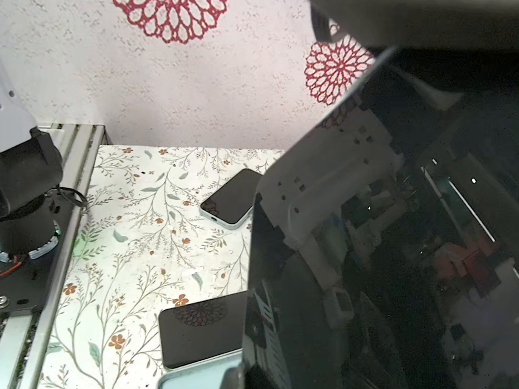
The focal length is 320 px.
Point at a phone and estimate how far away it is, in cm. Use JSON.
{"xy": [201, 327], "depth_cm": 37.0}
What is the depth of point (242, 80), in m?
0.68
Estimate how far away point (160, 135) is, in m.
0.70
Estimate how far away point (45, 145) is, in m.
0.35
